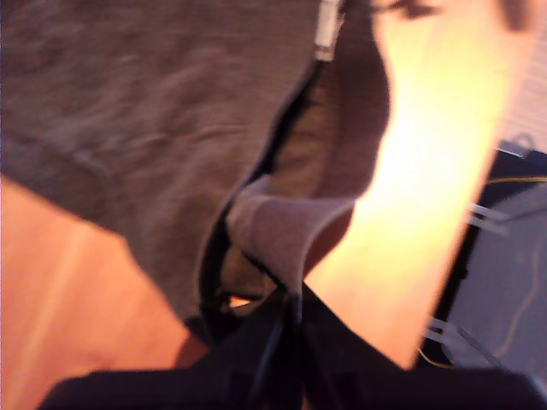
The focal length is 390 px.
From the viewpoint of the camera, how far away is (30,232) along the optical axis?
0.21 m

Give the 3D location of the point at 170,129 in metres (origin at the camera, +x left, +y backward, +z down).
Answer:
(0.057, -0.197, -0.043)

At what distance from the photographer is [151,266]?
0.20 metres

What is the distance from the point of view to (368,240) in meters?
0.19

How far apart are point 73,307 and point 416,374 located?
0.19 meters

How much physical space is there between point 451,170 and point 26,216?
0.22m

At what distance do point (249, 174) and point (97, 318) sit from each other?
0.11 meters

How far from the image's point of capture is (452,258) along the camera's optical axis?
0.18 metres

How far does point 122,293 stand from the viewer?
0.653ft

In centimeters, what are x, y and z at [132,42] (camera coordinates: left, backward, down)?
(7.7, -19.9, -8.8)

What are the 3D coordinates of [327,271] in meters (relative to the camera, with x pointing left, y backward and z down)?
(-0.022, -0.191, 0.029)

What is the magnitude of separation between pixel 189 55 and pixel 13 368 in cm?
18.7

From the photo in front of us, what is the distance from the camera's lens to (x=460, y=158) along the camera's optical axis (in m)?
0.19

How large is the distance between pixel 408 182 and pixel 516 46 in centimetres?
8.5

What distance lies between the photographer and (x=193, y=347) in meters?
0.19

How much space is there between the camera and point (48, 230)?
205 mm

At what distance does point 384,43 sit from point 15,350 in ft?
0.81

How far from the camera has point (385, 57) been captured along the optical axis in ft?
0.64
